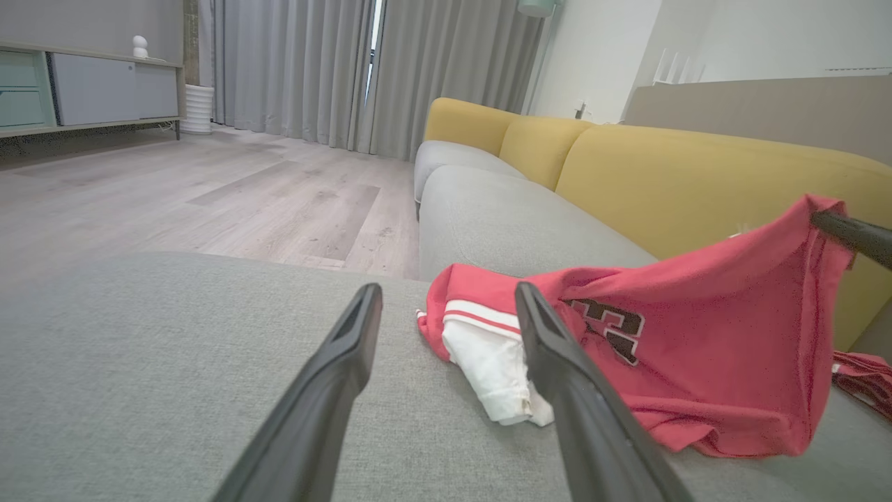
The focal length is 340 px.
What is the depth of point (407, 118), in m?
3.313
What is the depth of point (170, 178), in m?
1.580
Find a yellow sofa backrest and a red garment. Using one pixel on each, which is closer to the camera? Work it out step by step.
Yellow sofa backrest: pixel (679, 187), depth ≈ 88.3 cm
Red garment: pixel (713, 318), depth ≈ 26.0 cm
Depths: 26.0 < 88.3
Closer to the camera: red garment
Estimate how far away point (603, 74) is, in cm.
193.4
